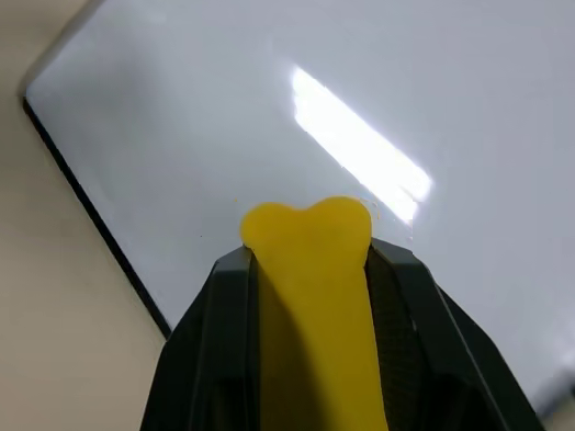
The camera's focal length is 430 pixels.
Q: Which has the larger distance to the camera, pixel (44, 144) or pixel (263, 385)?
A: pixel (44, 144)
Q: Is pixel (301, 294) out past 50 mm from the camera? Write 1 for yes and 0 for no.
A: 1
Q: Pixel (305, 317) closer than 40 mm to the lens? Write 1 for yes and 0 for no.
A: 0
